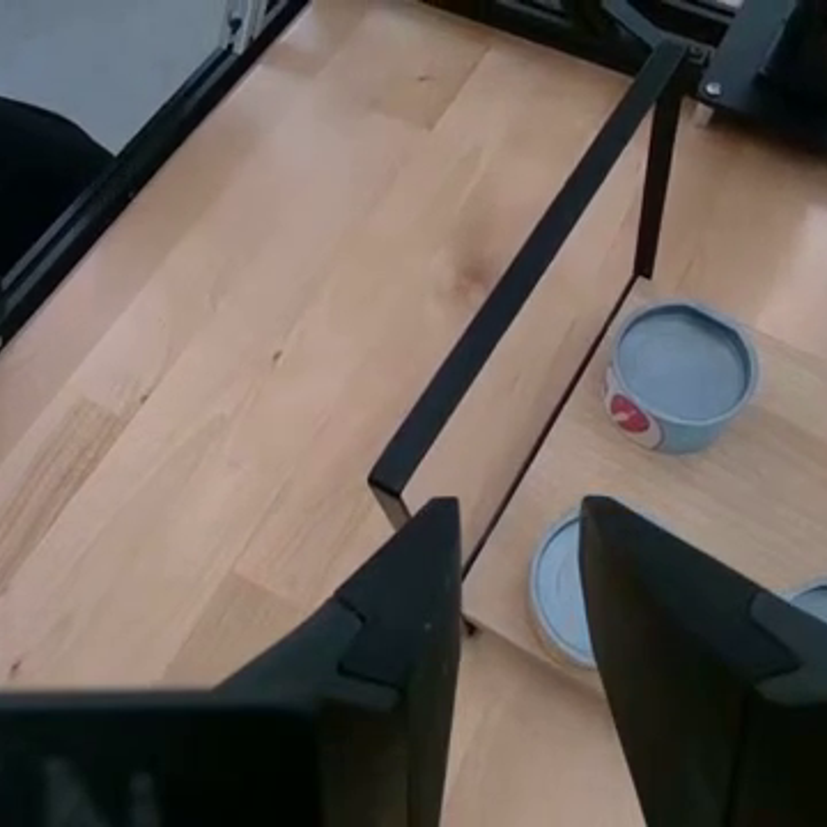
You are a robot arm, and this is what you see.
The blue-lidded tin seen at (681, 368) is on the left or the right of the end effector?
I'd say right.
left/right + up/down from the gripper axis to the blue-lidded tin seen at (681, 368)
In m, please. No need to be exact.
The gripper should go 0.09 m right and 0.04 m down.
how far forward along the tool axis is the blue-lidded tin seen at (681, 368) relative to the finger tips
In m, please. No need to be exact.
Something like 0.22 m.
